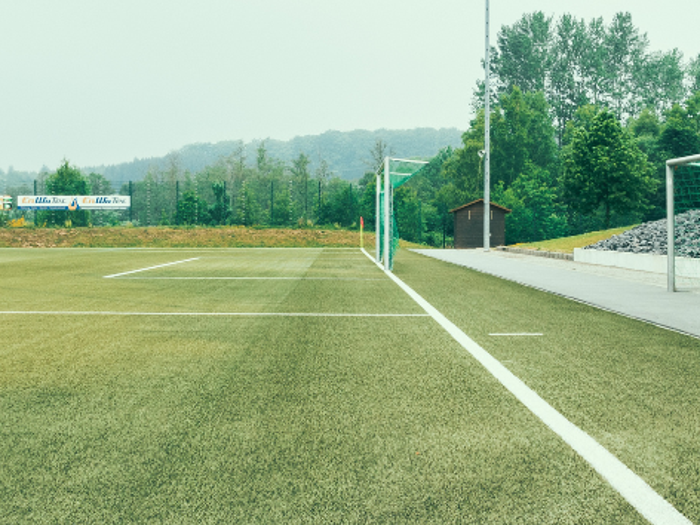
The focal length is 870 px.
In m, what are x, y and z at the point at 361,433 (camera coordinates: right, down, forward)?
(0.06, 0.84, 4.25)

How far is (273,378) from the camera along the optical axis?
19.2ft

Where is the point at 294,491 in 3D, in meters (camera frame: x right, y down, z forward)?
(-0.21, 0.87, 3.31)

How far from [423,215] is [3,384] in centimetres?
6546

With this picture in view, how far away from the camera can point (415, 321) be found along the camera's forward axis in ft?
31.2

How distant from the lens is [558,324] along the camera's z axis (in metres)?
9.20

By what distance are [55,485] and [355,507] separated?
3.98 ft

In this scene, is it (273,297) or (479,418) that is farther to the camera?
(273,297)

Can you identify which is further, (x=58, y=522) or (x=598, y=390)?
(x=598, y=390)

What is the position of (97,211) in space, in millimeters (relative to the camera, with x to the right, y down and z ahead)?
(-16624, -3388, 58033)

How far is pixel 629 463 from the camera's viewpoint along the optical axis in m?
3.65

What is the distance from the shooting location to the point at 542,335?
8159 mm

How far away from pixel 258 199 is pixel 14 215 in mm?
22304

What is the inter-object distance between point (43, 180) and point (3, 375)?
69746mm

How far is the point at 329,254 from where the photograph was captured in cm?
3360

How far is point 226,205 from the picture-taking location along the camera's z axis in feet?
213

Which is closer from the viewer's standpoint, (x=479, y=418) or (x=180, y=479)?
(x=180, y=479)

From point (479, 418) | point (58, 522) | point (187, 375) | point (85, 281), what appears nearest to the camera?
point (58, 522)

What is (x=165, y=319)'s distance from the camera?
9591mm

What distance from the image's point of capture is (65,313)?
33.6 feet

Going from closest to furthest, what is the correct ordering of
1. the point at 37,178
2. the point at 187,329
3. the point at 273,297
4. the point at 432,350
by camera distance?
the point at 432,350
the point at 187,329
the point at 273,297
the point at 37,178

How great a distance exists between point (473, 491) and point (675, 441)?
1.31 meters

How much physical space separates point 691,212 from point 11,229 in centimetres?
3995
